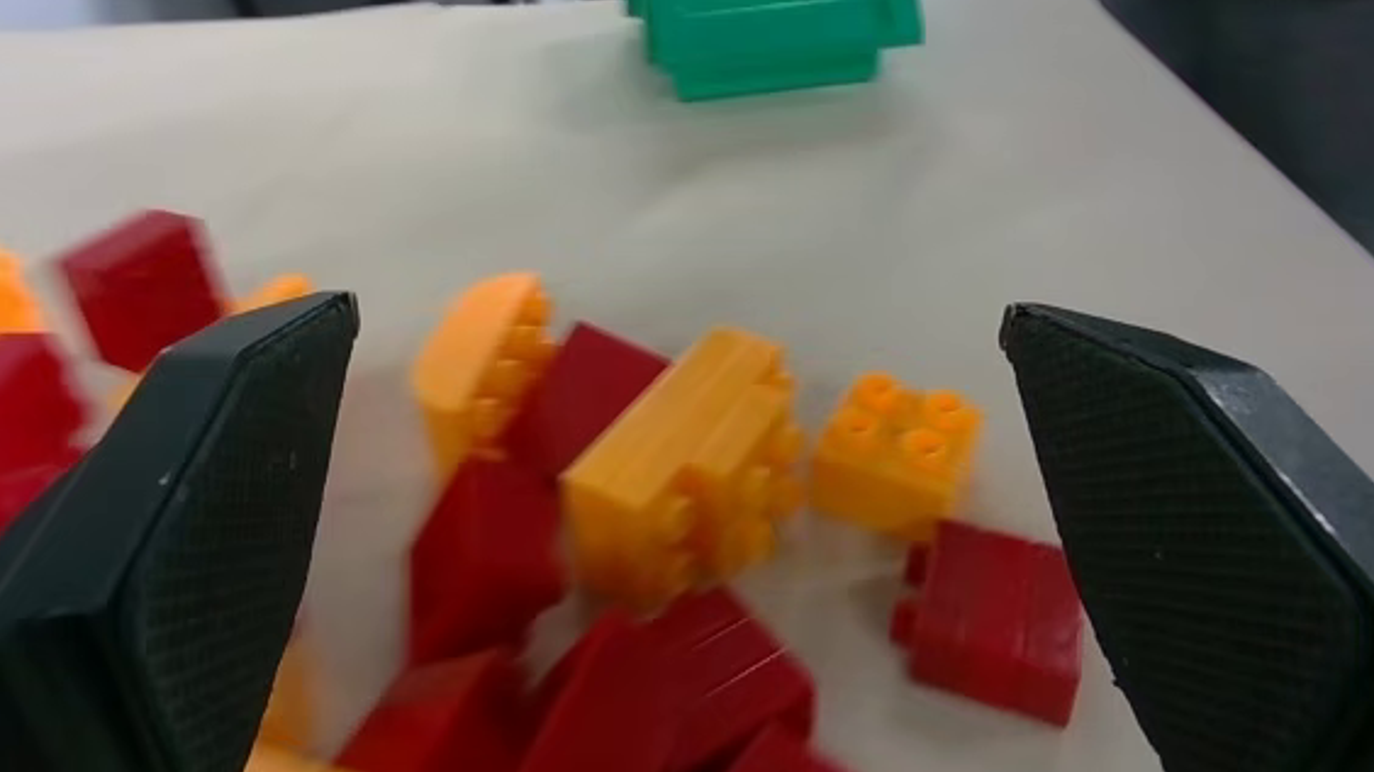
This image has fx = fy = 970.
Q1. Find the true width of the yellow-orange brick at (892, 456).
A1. 3.4 cm.

